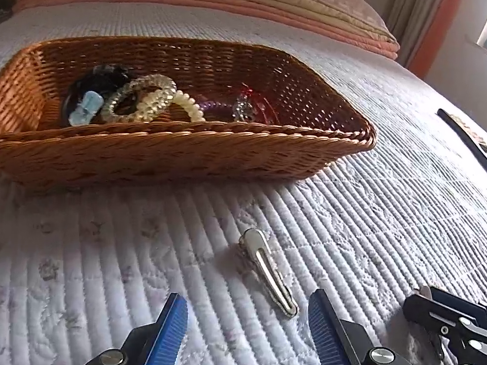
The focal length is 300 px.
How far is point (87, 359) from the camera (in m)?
0.115
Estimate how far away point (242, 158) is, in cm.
19.2
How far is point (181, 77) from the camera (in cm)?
27.6
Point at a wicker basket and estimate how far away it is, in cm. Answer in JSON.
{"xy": [39, 70], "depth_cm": 20.4}
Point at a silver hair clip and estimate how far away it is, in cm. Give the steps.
Location: (255, 248)
Opposite edges: (246, 230), (293, 316)
Apparent size = √((293 − 246)² + (316 − 230)²) = 98 px
Physical size ≈ 5.6 cm
Distance = focal length × physical size / apparent size = 300 × 5.6 / 98 = 17.1 cm
